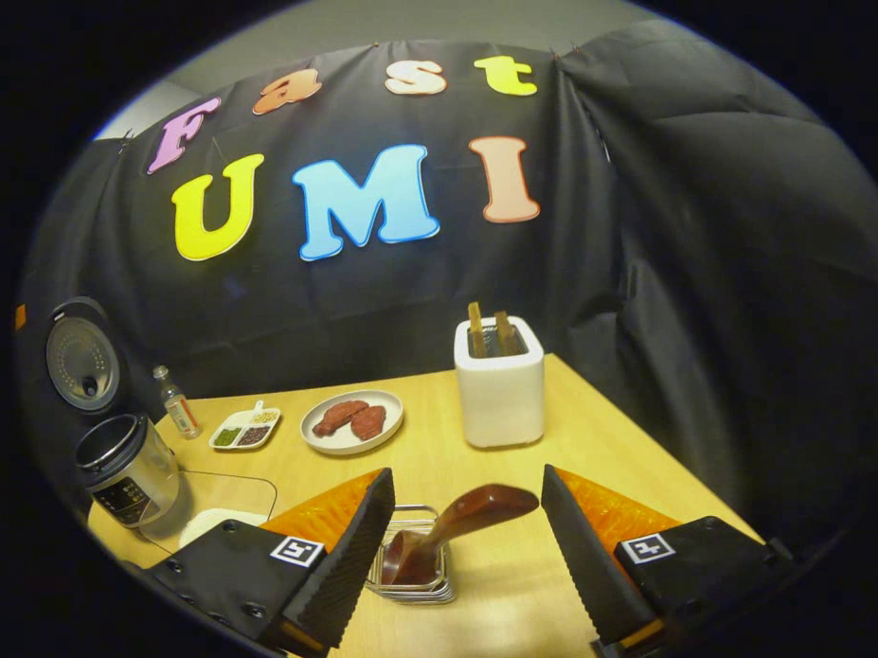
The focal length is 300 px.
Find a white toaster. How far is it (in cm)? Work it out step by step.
Pixel: (500, 383)
Edge pixels: (457, 376), (544, 376)
Size in pixels = 544 - 457 = 87 px
Actual size ≈ 10.7 cm
Distance = focal length * actual size / size in pixels = 300 * 10.7 / 87 = 36.9 cm
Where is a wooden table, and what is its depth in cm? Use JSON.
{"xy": [643, 472], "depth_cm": 31.1}
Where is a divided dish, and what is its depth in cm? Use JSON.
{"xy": [244, 432], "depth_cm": 49.2}
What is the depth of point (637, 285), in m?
0.720
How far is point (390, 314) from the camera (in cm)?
74.6
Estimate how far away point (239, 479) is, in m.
0.362
